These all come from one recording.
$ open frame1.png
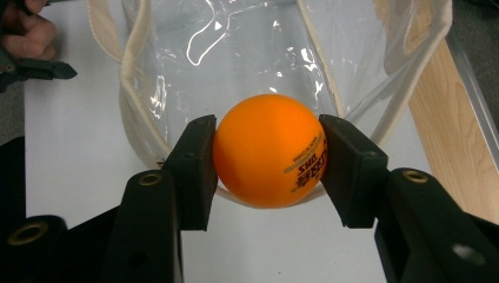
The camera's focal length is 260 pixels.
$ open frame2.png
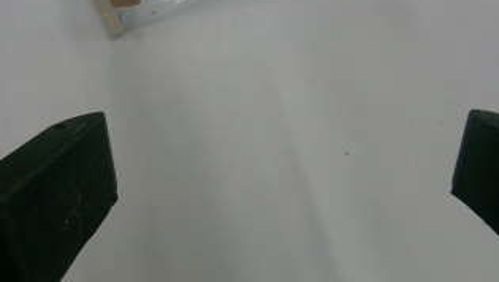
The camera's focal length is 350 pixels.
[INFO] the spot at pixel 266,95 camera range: 23 centimetres
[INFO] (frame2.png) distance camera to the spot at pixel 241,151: 23 centimetres
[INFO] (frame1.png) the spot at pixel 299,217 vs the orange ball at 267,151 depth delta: 22 centimetres
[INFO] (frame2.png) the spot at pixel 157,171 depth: 23 centimetres
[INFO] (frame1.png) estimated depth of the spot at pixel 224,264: 29 centimetres
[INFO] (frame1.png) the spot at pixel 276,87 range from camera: 34 centimetres
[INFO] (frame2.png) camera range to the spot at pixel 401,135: 23 centimetres
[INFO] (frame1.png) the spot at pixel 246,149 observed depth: 9 centimetres
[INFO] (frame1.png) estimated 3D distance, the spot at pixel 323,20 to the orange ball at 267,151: 34 centimetres
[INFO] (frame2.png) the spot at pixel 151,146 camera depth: 23 centimetres
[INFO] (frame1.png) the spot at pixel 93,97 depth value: 34 centimetres
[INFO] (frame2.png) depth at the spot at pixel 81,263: 23 centimetres
